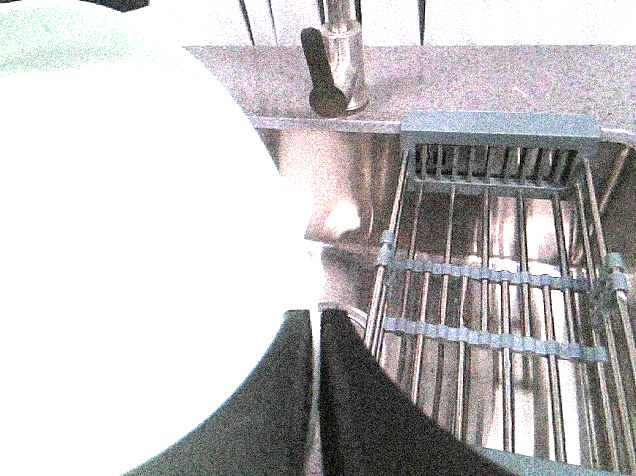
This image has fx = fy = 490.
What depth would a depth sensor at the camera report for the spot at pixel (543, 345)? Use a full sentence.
From where the picture was taken, the spot at pixel (543, 345) is about 41.6 centimeters away.

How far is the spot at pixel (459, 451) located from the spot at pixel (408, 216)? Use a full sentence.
The spot at pixel (459, 451) and the spot at pixel (408, 216) sit about 50.8 centimeters from each other.

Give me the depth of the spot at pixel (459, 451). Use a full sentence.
The scene depth at the spot at pixel (459, 451) is 6.6 centimeters.

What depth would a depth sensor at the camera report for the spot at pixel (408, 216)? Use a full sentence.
From where the picture was taken, the spot at pixel (408, 216) is about 56.4 centimeters away.

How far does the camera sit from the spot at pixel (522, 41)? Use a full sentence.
Along the camera's viewing axis, the spot at pixel (522, 41) is 62.7 centimeters out.

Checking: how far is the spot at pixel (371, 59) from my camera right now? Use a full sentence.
From where the picture was taken, the spot at pixel (371, 59) is about 65.5 centimeters away.

